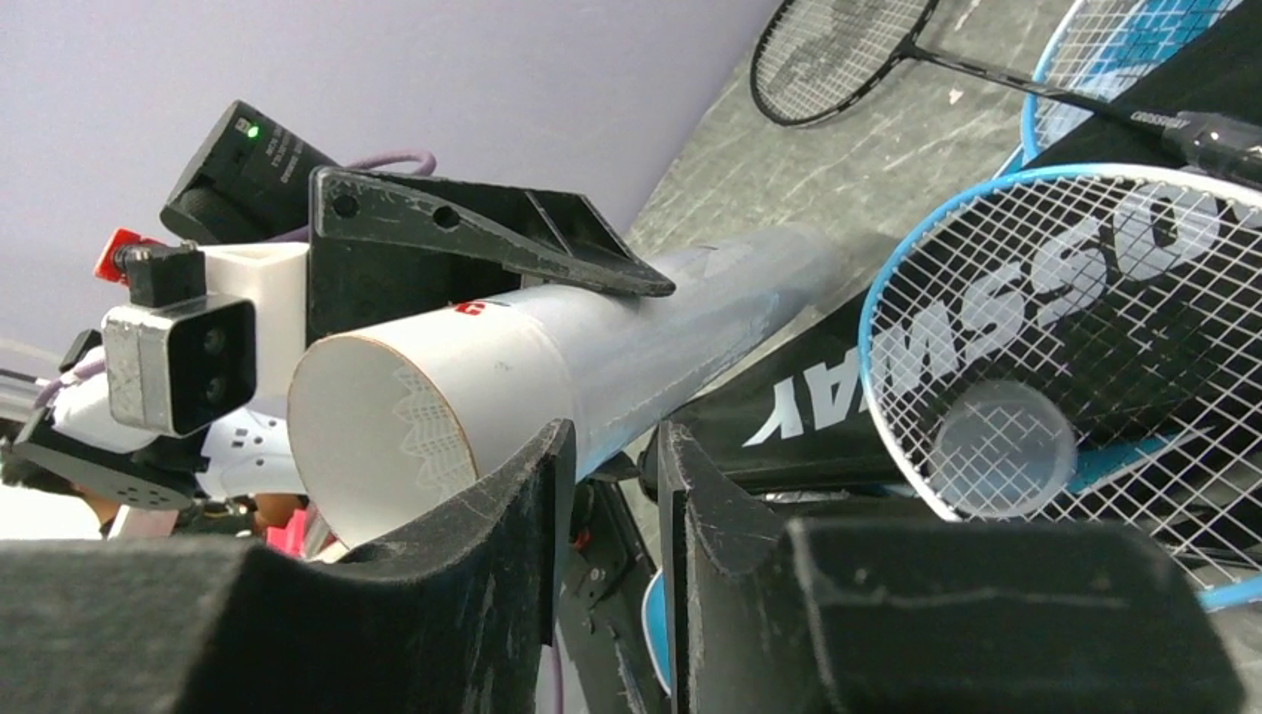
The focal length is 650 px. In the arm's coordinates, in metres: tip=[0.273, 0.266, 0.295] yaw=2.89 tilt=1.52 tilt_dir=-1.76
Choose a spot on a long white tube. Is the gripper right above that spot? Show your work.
Long white tube: at (427, 390)
Where the gripper would land: (1061, 609)
Error right in the picture ≈ -0.021 m
Error up in the picture ≈ 0.006 m
Picture right, in the arm's axes = (cos(yaw), sin(yaw)) = (cos(2.89), sin(2.89)) = (-0.969, 0.249)
Picture up, in the arm's axes = (-sin(yaw), cos(yaw)) = (-0.249, -0.969)
Move = error right × picture right + error up × picture up = -0.021 × (-0.969, 0.249) + 0.006 × (-0.249, -0.969) = (0.019, -0.011) m
Goal = tip + move = (0.273, 0.266) + (0.019, -0.011) = (0.292, 0.255) m
Distance to move = √(0.019² + (-0.011)²) = 0.022 m
Lined up (within 0.02 m)? 0.022 ≥ 0.02, so no
